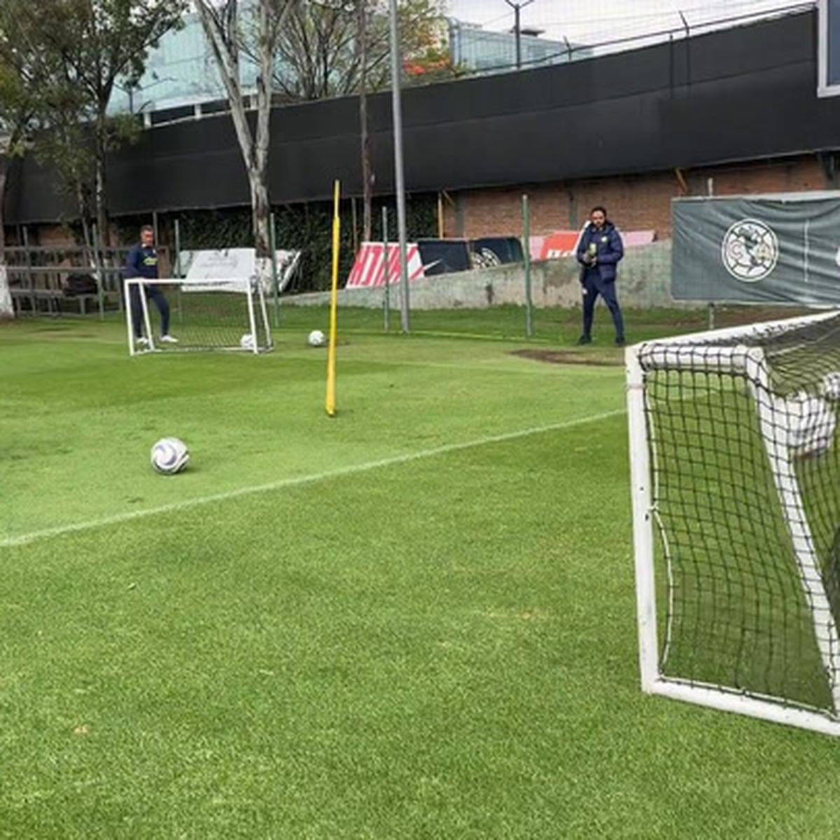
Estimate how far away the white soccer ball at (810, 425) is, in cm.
433.6
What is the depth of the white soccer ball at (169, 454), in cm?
754.7
